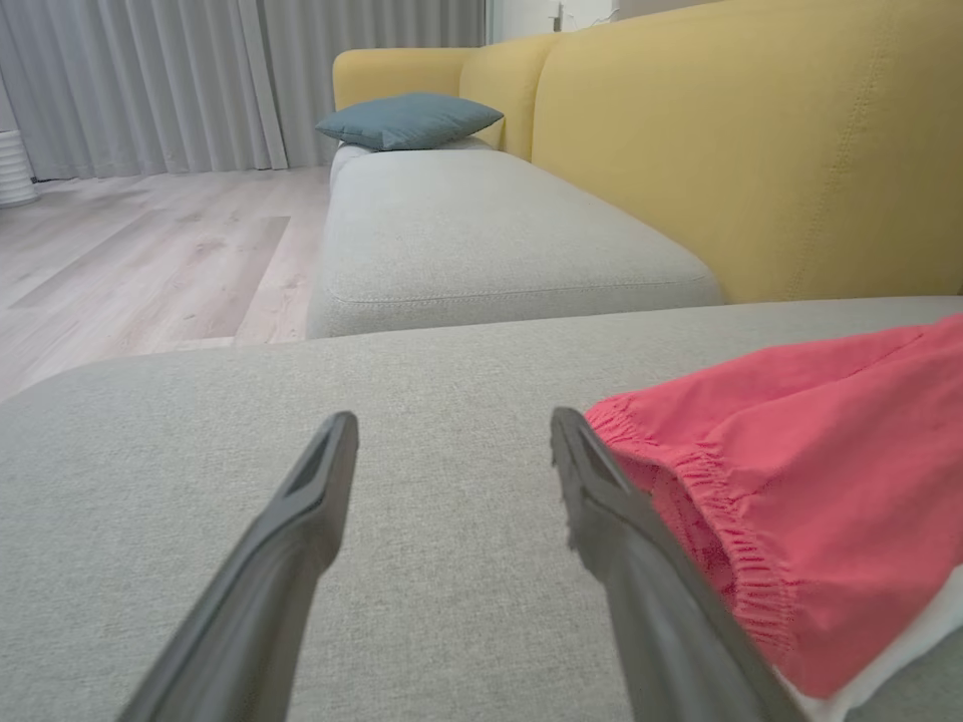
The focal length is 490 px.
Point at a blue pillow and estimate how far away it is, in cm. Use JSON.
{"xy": [406, 117], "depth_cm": 153.8}
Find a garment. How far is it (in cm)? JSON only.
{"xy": [813, 501], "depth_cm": 17.9}
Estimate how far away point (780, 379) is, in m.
0.223
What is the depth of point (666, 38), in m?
0.828
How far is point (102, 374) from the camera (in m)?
0.386
